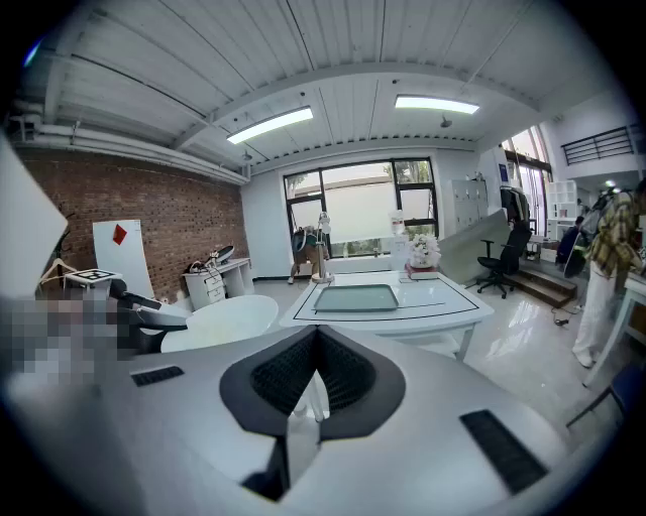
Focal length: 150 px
Prompt: What's the range from the camera to the surface at (204,250)?
Response: 2.47 metres

Prompt: Can you tell me which is farther away, the surface at (342,119) or the plate at (355,298)?
Response: the surface at (342,119)

Prompt: What's the camera depth reading for the surface at (395,159)?
Response: 2.99 metres

Prompt: Can you measure the plate at (355,298) to the surface at (342,119)?
Response: 2.78 metres

Prompt: I need to know: is the surface at (325,149) over 6 metres from the camera?
Response: no

